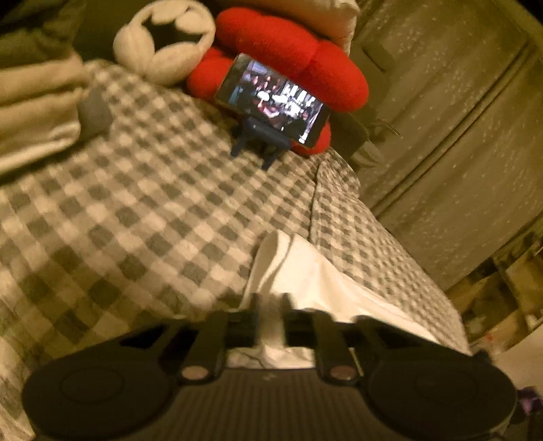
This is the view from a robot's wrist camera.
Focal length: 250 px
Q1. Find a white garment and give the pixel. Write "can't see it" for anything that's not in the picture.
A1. (305, 271)

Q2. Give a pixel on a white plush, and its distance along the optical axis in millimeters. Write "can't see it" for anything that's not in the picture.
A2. (163, 41), 303 millimetres

